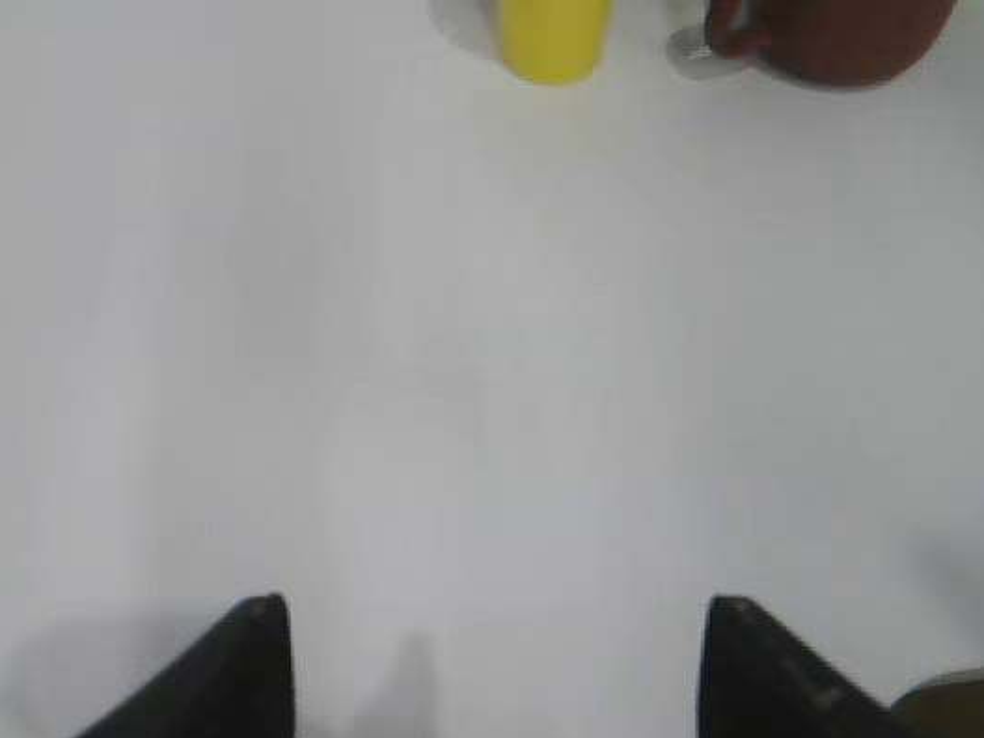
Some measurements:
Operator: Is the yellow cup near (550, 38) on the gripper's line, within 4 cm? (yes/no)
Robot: no
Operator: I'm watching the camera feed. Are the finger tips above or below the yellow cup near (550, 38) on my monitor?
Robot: below
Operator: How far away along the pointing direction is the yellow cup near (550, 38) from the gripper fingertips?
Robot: 34.6 cm
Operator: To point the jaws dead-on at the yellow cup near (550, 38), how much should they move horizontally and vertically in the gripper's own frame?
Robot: right 3.0 cm, up 8.6 cm
